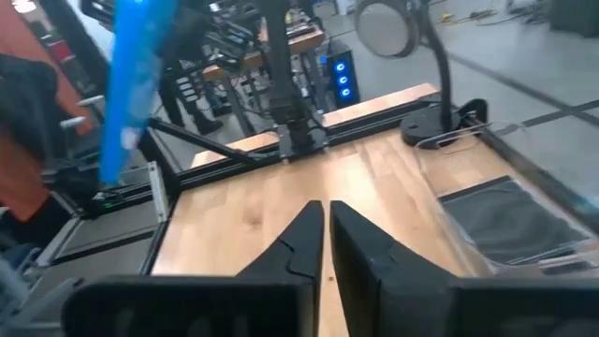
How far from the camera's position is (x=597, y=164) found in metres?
1.582

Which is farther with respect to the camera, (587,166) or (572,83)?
(572,83)

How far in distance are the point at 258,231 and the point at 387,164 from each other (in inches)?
12.06

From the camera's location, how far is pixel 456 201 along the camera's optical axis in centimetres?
48.2

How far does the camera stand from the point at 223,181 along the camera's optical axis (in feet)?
2.605

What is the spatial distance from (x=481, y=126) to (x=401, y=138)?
6.40 inches

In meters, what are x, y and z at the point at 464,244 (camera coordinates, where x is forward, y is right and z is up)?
(0.435, 0.240, -0.111)

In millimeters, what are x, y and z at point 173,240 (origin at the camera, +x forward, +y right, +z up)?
(657, -268, -157)

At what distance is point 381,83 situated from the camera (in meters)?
3.064

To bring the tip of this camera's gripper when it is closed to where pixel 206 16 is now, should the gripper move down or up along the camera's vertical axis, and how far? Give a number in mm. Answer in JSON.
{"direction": "up", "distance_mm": 194}

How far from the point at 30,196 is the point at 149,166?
2122mm

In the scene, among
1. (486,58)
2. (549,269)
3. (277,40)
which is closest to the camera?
(549,269)

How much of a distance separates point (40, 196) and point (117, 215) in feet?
6.668

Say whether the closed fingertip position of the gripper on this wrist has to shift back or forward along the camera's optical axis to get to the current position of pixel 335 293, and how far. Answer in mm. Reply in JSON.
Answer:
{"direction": "forward", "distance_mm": 338}

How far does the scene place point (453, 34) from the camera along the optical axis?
371.4 centimetres

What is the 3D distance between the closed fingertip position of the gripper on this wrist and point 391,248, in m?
0.040

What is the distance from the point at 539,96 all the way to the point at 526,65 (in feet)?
1.999

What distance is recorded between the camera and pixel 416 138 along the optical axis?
2.181ft

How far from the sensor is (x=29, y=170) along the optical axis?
221.3cm

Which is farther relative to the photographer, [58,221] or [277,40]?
[58,221]

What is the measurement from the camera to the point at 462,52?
3.188 metres

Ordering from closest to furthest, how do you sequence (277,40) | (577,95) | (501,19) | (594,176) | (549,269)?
1. (549,269)
2. (277,40)
3. (594,176)
4. (577,95)
5. (501,19)

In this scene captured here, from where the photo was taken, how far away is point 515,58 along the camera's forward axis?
9.087ft

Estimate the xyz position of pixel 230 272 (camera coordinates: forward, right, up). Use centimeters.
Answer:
(53.7, -11.8, -18.6)

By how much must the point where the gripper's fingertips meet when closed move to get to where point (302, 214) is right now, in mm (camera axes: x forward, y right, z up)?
(-19, -9, 5)

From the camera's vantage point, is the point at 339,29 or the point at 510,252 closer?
the point at 510,252

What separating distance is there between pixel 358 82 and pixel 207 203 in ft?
9.303
